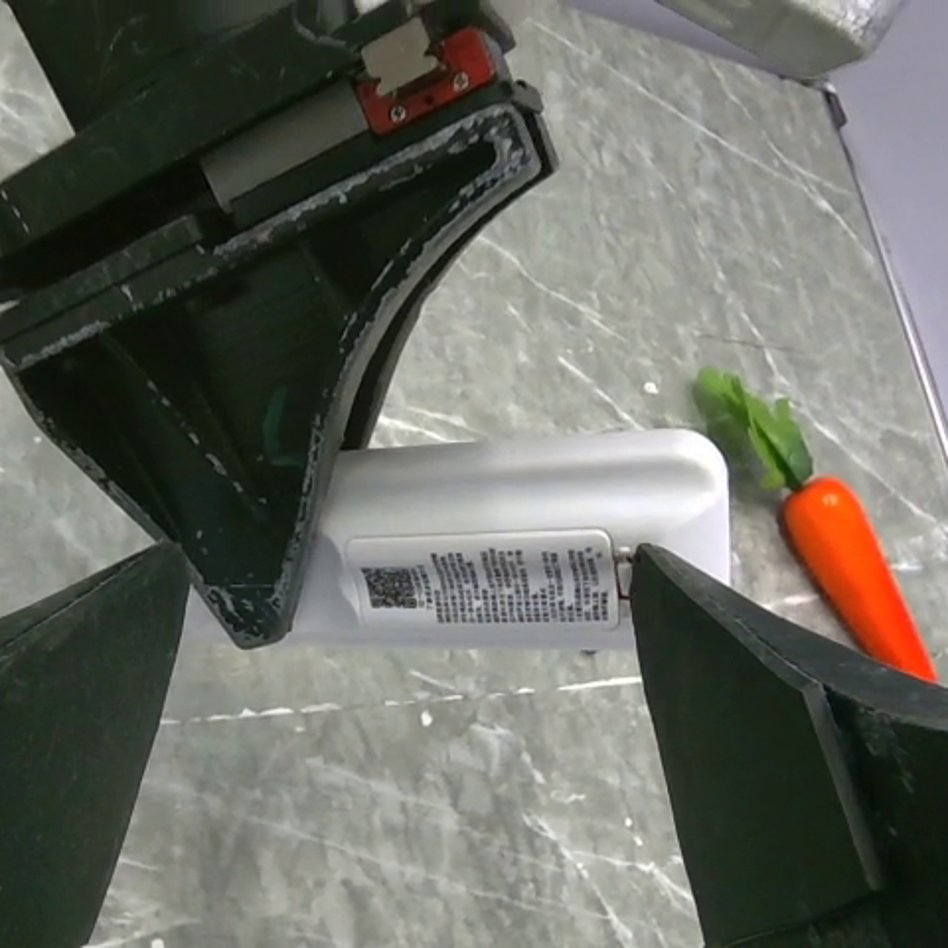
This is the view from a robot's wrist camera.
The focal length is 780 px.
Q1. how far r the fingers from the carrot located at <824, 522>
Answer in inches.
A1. 16.2

